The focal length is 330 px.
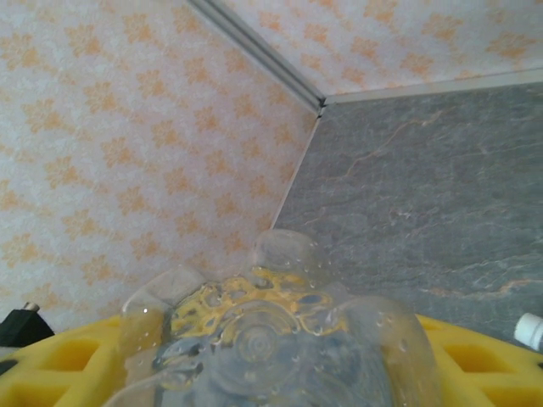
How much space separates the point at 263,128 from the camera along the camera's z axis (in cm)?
77.0

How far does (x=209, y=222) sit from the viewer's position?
2.387 ft

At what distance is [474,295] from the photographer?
0.40 m

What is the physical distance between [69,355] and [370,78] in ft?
2.30

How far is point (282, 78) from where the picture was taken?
2.501ft

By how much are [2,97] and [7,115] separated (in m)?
0.03

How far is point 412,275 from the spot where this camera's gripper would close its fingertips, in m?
0.43

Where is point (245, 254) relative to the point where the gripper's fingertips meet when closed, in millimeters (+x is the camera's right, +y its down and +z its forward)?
(-71, 94, 703)

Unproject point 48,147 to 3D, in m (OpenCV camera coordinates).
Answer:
(-0.369, -0.088, 0.537)

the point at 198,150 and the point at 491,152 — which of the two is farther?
the point at 198,150

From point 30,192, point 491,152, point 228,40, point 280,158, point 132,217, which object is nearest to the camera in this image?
point 491,152

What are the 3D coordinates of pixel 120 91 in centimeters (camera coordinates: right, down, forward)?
(-27.4, -19.3, 58.6)

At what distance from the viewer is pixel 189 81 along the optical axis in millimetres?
653

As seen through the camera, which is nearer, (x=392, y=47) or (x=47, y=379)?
(x=47, y=379)

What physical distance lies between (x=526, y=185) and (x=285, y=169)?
1.668 feet

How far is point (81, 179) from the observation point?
1.874ft

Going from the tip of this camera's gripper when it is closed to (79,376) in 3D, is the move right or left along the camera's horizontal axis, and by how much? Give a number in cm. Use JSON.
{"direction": "left", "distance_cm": 3.6}

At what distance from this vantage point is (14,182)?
0.52m

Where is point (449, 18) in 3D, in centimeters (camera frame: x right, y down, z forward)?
(24.4, -25.6, 46.0)

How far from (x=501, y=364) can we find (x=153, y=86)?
66.0cm

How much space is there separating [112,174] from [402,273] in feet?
1.70

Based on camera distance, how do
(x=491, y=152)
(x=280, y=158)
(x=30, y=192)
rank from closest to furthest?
1. (x=491, y=152)
2. (x=30, y=192)
3. (x=280, y=158)

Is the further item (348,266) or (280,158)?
(280,158)

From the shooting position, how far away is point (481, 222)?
1.404 ft

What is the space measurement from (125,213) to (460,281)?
56.2 centimetres

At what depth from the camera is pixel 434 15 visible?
467 mm

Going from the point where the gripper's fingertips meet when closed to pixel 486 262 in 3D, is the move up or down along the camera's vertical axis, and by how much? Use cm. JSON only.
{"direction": "down", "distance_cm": 4.1}
